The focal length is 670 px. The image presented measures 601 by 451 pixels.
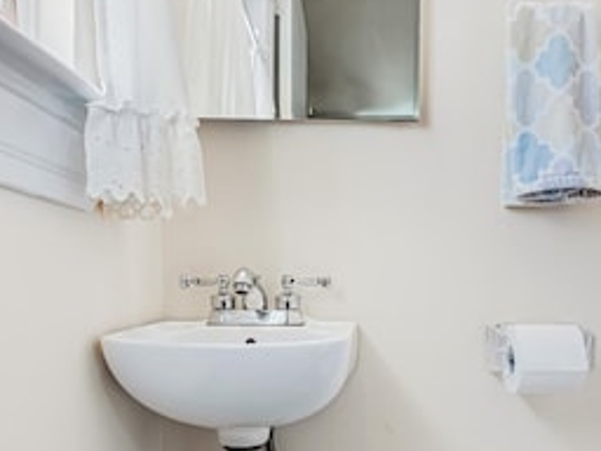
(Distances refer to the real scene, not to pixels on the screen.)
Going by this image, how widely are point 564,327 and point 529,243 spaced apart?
0.19 metres

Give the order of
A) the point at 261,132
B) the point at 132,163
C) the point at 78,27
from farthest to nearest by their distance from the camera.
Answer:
1. the point at 261,132
2. the point at 78,27
3. the point at 132,163

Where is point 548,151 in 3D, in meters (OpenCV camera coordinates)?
(0.42, -0.12, 1.08)

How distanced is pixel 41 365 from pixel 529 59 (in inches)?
34.7

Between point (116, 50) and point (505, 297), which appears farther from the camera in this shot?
point (505, 297)

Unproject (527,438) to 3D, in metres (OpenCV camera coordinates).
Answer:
(0.42, 0.39, 1.16)

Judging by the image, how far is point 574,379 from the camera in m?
1.02

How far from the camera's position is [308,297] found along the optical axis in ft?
4.04

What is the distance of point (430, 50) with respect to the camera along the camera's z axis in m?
1.24

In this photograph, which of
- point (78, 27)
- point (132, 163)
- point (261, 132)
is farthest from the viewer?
point (261, 132)

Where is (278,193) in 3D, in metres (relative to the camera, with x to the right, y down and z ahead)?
(-0.03, -0.05, 1.25)

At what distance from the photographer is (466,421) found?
1174 millimetres

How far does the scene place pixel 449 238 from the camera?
1206 mm

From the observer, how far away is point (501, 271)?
1.19 m

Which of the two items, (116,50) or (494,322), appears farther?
(494,322)

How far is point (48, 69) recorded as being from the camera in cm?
81

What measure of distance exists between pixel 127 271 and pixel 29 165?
332 mm

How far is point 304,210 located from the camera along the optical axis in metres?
1.25

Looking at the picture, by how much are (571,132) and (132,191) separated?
0.69m

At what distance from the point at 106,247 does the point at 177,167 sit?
0.58 feet

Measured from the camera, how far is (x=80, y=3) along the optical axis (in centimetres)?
108

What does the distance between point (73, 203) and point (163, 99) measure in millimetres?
176

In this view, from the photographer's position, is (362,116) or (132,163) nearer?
(132,163)
